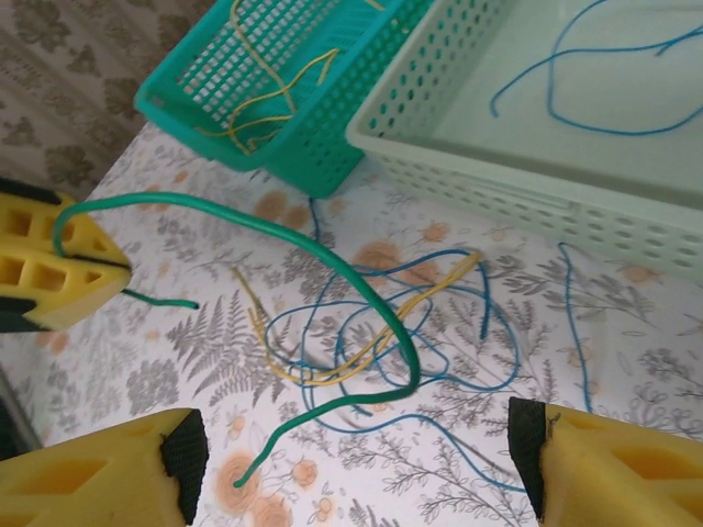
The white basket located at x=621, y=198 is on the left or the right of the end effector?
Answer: Looks like right.
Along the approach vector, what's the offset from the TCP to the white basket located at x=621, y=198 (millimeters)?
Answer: Approximately 124 millimeters.
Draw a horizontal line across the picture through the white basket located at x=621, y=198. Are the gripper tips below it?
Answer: Yes.
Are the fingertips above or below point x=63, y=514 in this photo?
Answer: The fingertips appear above point x=63, y=514 in the photo.
